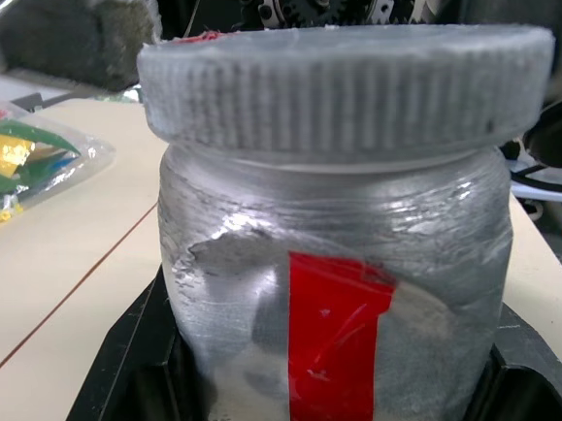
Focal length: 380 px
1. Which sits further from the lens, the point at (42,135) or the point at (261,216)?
the point at (42,135)
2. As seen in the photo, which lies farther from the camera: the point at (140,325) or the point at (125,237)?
the point at (125,237)
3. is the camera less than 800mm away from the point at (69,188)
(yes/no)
yes
